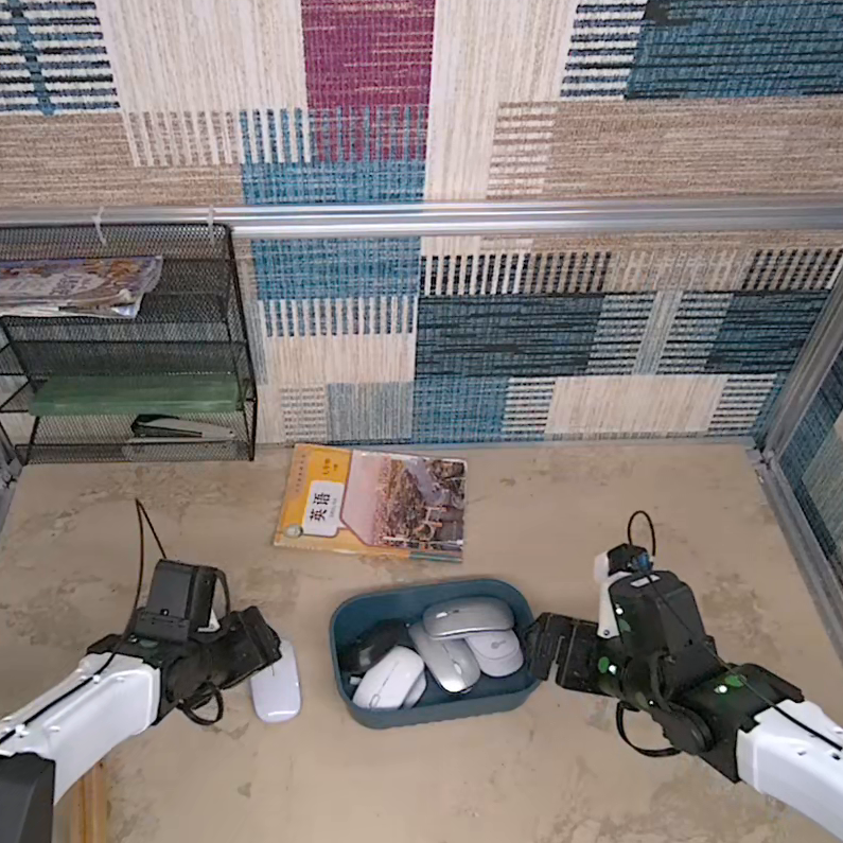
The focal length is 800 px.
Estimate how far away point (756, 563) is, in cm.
109.9
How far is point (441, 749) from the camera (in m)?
0.933
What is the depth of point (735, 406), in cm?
121.4
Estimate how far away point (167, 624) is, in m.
0.730
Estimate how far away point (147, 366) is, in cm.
113.8
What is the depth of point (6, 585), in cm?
108.2
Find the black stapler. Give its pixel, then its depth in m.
(146, 425), 1.112 m
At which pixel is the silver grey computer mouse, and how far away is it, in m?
(455, 618), 0.987 m
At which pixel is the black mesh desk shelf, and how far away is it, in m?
(72, 338), 1.094 m
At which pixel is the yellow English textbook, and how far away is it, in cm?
(393, 504), 114.5 cm
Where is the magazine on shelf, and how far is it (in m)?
(112, 285), 0.887 m
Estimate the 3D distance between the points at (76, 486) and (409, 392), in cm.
51.4
